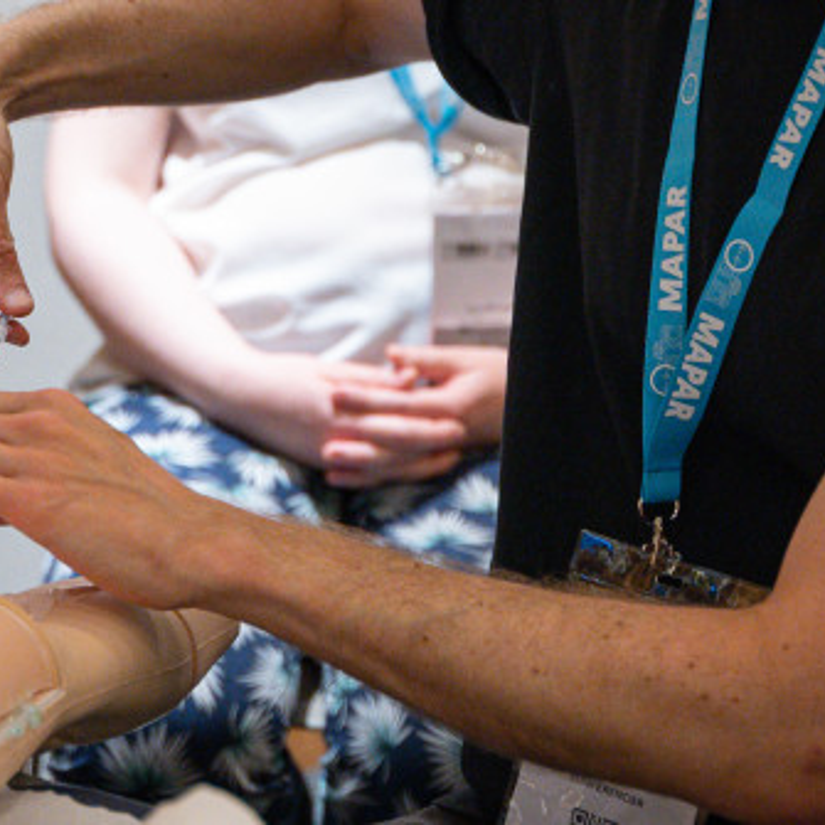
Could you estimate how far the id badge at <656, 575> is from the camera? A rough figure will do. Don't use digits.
one hundred six centimetres
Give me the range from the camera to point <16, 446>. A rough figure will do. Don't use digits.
ninety-nine centimetres
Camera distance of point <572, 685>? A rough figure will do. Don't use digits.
ninety-five centimetres
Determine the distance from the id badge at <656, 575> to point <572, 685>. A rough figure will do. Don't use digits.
thirteen centimetres
